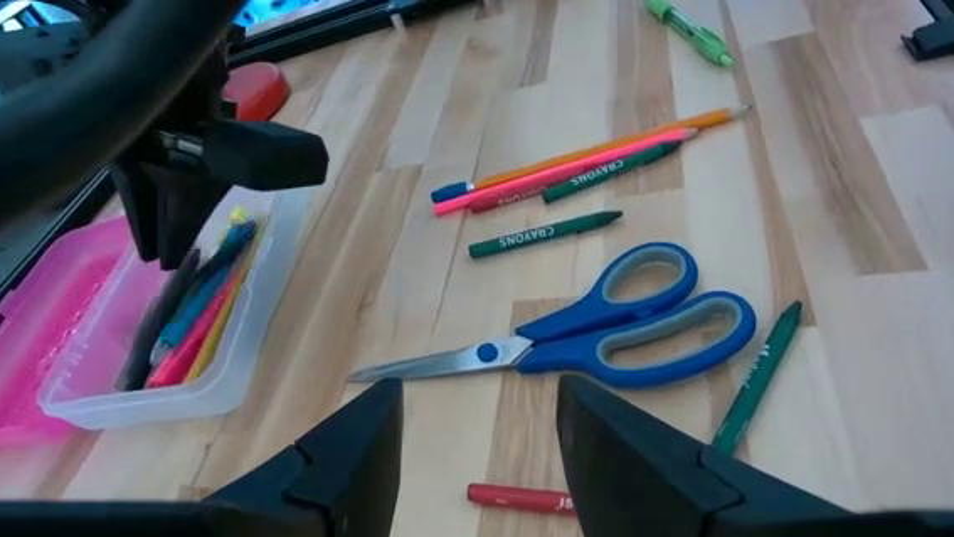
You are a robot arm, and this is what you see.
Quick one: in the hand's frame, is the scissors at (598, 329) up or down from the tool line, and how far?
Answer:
down 41 millimeters
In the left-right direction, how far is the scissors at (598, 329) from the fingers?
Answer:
right 67 millimeters
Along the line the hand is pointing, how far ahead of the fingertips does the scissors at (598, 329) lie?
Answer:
approx. 141 millimeters
